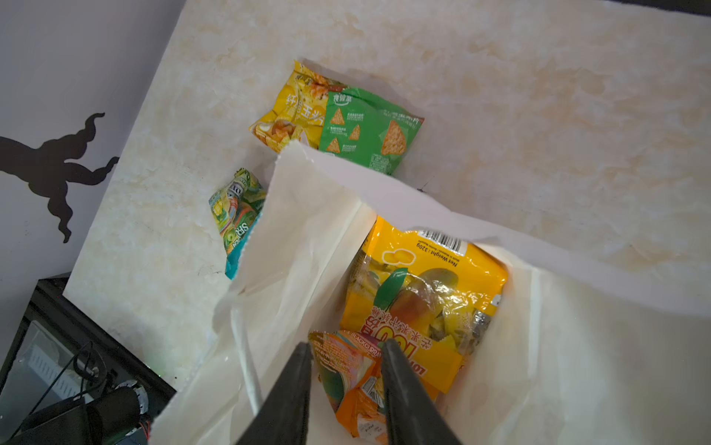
Say the depth of the spot at pixel (185, 254). Answer in cm. Answer in JSON. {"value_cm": 41}
Can you tell how far the spot at pixel (244, 230) is from the camera (cm)? Answer in JSON. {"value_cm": 32}
which is nearer, the spot at pixel (150, 66) or the spot at pixel (53, 81)
Answer in JSON. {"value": "spot at pixel (53, 81)"}
For this image, is the spot at pixel (454, 261) less than 10 cm away from the camera? Answer in JSON. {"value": false}
How far back from the lens is the spot at pixel (604, 43) (cm)? Answer in JSON. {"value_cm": 30}
I want to know how far the spot at pixel (562, 49) is from the camera. Answer in cm. Answer in JSON. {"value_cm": 32}
Could you work out the distance between the spot at pixel (562, 49) and the spot at pixel (150, 66) (cm)? Answer in JSON. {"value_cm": 72}
